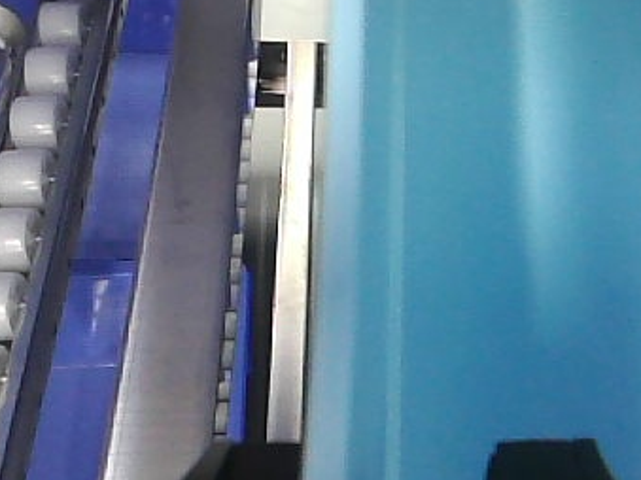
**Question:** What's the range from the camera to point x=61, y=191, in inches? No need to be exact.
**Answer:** Around 18 inches.

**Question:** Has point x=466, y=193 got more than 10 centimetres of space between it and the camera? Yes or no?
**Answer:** yes

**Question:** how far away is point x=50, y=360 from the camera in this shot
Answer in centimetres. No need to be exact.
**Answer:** I'd estimate 41 centimetres.

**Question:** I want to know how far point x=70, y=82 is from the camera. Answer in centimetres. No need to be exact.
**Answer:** Point x=70, y=82 sits about 48 centimetres away.

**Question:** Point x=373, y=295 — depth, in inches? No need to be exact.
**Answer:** I'd estimate 8 inches.

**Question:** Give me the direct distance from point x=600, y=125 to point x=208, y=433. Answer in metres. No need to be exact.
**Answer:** About 0.18 metres apart.

